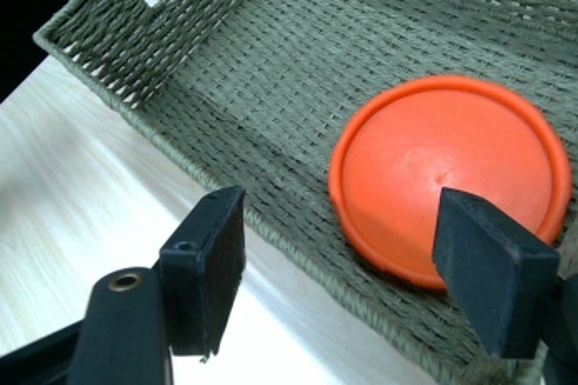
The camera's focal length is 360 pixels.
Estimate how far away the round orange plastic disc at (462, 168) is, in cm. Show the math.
Real size ≈ 14.7 cm
Edges: (340, 222), (552, 130)
Size in the image = sqrt((552 - 340)^2 + (222 - 130)^2) = 231 px
Distance from the camera = focal length * real size / size in the image = 360 * 14.7 / 231 = 22.9 cm
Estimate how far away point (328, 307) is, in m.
0.252
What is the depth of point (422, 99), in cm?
26.1
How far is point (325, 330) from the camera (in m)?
0.247
